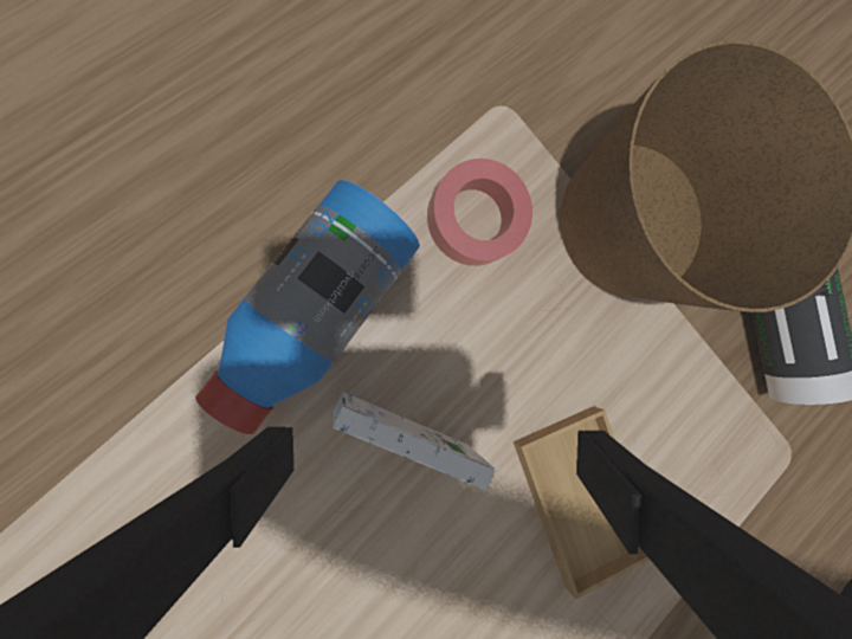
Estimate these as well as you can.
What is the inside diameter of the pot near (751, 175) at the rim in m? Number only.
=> 0.111
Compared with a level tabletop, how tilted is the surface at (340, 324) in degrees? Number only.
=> 44
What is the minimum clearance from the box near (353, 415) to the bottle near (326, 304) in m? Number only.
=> 0.013
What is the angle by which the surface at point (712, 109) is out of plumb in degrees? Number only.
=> 9
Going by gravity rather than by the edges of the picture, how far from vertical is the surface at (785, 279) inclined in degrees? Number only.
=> 8
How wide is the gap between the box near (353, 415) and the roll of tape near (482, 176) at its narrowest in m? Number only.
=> 0.088
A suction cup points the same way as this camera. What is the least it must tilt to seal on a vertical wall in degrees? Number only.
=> 79
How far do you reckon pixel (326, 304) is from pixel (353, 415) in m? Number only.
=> 0.048
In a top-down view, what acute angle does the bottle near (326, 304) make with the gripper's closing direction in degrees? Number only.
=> 54
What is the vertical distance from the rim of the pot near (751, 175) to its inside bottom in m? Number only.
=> 0.074
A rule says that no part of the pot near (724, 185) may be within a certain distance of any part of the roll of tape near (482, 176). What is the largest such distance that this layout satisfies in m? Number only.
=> 0.021
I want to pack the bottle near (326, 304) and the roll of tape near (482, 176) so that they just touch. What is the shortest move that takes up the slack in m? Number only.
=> 0.015
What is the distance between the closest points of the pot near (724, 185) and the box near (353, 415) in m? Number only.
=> 0.107
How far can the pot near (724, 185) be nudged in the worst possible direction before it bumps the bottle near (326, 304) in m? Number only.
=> 0.083
